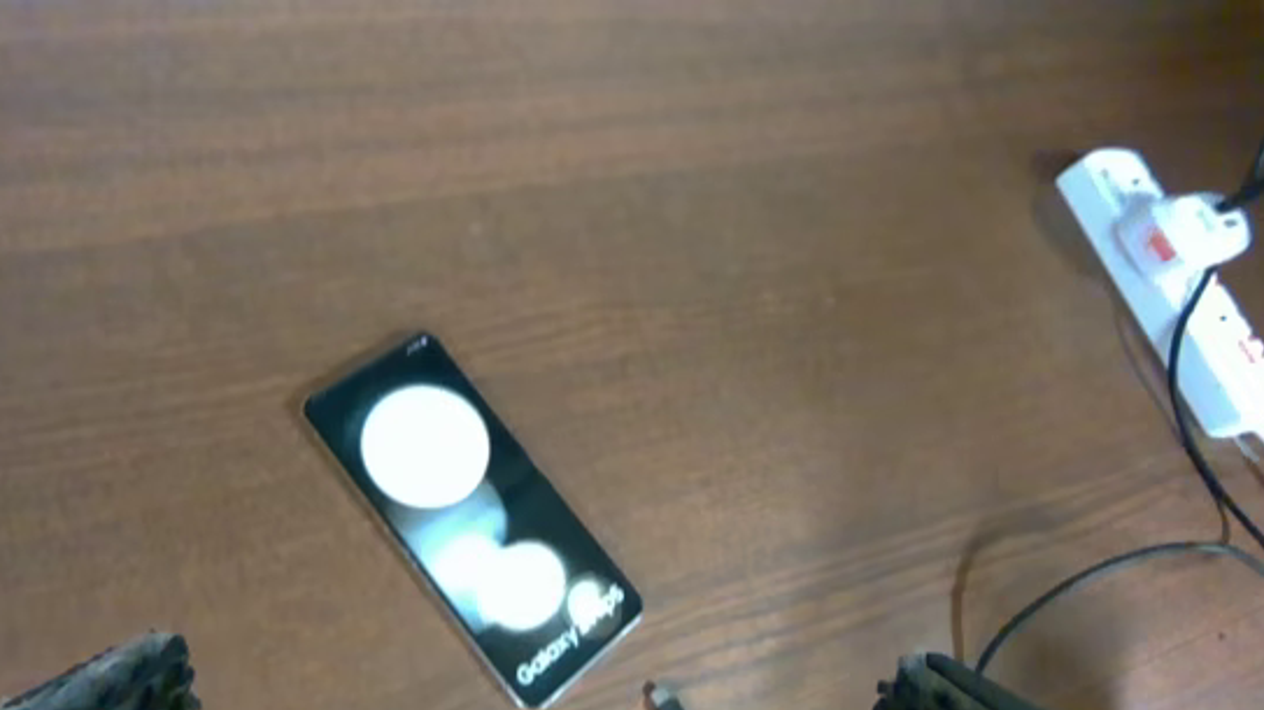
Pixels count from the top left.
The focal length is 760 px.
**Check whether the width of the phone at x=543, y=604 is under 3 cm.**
no

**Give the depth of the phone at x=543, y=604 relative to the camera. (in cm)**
32.5

